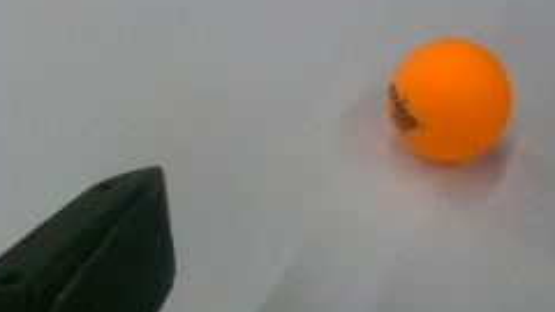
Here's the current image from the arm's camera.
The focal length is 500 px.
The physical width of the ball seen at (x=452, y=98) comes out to 3.8 cm.
